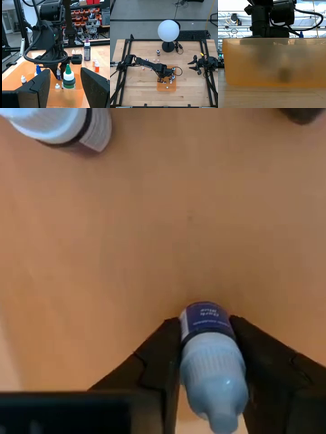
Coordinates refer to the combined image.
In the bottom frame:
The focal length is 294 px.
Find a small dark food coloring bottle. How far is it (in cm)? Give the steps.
Pixel: (207, 345)
Opposite edges: (181, 371), (244, 364)
Size in the image = sqrt((244 - 181)^2 + (371 - 364)^2) = 63 px
Actual size: about 1.7 cm
Distance from the camera = focal length * actual size / size in the image = 294 * 1.7 / 63 = 7.9 cm
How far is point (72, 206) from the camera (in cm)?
10.2
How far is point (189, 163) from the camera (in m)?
0.096
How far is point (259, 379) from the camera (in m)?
0.074
